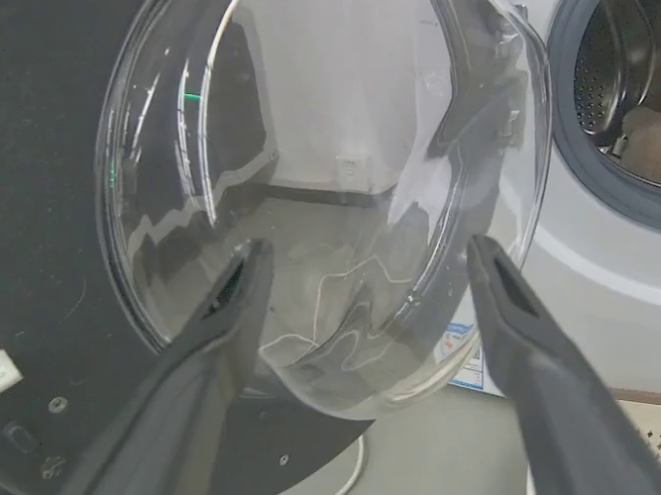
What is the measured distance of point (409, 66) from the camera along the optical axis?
10.60 inches

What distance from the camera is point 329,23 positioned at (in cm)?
24.0

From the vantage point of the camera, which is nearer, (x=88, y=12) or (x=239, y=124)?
(x=88, y=12)

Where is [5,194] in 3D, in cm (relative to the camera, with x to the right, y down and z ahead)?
(-12.5, -2.1, 19.5)

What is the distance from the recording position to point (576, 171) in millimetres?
495

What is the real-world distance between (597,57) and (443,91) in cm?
61.9

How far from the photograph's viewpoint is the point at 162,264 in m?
0.234

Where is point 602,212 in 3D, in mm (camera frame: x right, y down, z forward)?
(297, -38, 504)

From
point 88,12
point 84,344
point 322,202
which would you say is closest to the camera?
point 88,12

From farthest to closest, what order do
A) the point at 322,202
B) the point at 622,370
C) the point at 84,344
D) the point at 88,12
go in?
1. the point at 622,370
2. the point at 322,202
3. the point at 84,344
4. the point at 88,12

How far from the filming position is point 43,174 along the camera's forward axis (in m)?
0.202

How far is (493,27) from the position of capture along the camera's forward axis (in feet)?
0.897

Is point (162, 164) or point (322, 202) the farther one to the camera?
point (322, 202)

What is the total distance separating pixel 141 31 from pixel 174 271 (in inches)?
4.26

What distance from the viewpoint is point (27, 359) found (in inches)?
8.48

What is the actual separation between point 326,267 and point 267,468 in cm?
16.0

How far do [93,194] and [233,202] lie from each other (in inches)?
2.33

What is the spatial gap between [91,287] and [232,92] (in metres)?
0.108

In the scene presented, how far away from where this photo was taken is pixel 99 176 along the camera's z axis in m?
0.217

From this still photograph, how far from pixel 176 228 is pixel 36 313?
0.216ft

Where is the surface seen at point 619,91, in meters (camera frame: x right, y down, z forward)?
(0.484, -0.261, 0.753)

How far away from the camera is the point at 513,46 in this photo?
0.277 meters
